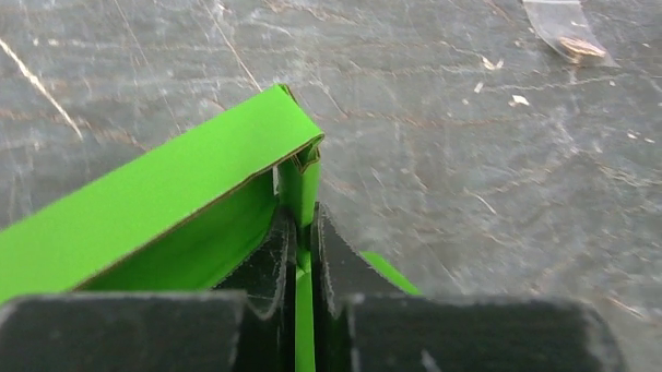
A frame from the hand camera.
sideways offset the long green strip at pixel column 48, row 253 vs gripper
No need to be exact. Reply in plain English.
Just about 5 centimetres to the left.
